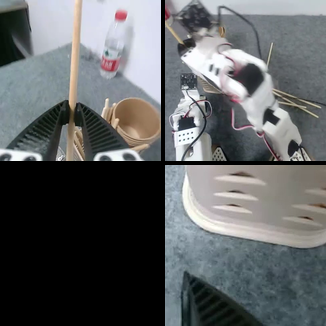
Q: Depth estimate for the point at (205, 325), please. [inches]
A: around 4 inches
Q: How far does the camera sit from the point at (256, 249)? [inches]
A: around 6 inches
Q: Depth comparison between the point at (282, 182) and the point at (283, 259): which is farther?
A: the point at (283, 259)
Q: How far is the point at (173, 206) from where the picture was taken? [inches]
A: around 6 inches
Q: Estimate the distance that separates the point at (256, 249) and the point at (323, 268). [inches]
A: around 1 inch
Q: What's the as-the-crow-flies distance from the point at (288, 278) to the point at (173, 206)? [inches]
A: around 2 inches
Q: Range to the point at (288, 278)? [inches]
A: around 6 inches
